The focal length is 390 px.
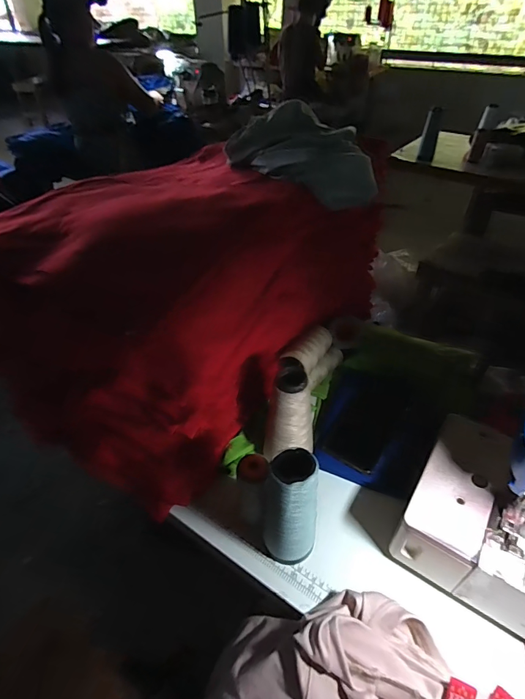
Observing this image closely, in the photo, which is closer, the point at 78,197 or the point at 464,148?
the point at 78,197

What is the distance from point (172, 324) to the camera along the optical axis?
0.428 m

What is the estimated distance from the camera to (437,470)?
47.0 centimetres

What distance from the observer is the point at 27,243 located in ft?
1.964

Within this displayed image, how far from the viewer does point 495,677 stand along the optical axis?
0.405 metres

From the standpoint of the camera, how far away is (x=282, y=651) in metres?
0.423

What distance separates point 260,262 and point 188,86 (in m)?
2.042

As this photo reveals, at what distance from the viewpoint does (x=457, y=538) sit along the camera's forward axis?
412 mm

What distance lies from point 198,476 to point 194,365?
0.172 metres

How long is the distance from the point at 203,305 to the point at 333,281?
1.107 feet

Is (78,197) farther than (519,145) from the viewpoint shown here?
No

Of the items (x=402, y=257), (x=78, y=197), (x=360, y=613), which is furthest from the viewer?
(x=402, y=257)

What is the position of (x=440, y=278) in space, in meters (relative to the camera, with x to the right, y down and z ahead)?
(0.671, -0.269, 1.488)

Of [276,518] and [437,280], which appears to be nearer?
[276,518]

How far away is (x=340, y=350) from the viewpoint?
0.726 metres

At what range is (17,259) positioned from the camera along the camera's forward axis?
1.997ft

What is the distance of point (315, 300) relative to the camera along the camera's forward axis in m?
0.679

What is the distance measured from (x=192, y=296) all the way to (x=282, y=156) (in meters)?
0.330

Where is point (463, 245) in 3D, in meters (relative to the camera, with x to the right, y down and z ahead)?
(0.788, -0.407, 1.544)

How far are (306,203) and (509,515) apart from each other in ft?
1.563

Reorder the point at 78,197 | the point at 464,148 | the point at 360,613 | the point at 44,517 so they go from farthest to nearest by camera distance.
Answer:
the point at 464,148 → the point at 44,517 → the point at 78,197 → the point at 360,613

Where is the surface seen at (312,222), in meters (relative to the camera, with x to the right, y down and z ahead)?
(0.078, -0.196, 0.608)

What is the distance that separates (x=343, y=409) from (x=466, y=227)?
5.054 feet
